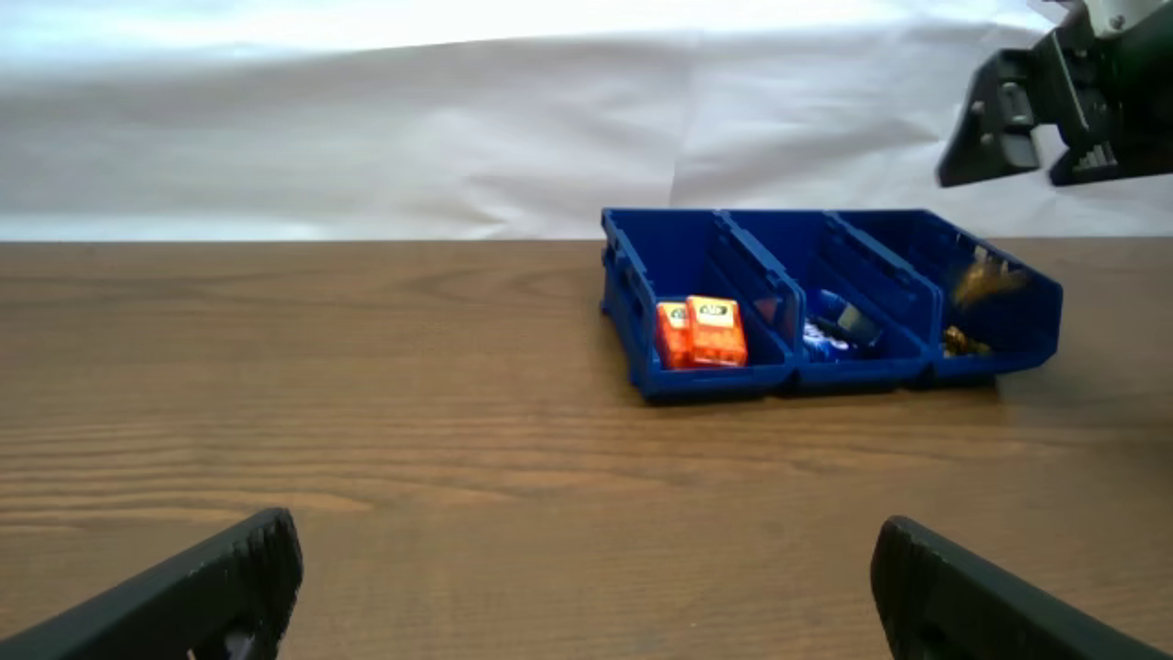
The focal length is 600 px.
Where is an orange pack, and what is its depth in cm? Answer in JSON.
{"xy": [715, 314], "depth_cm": 40.5}
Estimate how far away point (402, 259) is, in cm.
56.4
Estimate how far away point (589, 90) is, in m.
0.540
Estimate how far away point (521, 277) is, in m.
0.544
